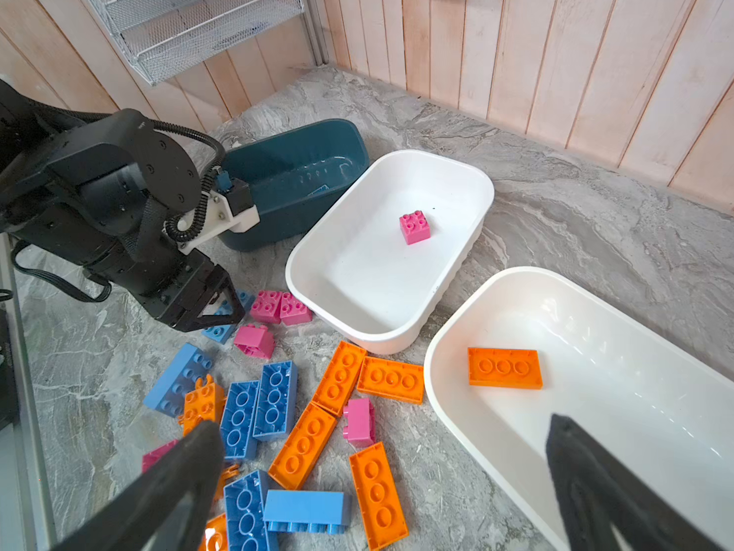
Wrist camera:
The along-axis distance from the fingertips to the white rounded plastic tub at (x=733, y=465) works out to 0.090 m.
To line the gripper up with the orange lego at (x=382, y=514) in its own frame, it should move 0.003 m to the right and 0.213 m down.
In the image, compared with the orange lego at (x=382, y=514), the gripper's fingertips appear higher.
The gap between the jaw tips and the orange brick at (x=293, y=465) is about 0.256 m.
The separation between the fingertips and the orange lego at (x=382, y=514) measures 0.230 m.
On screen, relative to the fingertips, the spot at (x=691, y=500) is lower.
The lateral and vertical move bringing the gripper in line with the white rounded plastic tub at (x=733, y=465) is 0.267 m to the right and 0.162 m down.
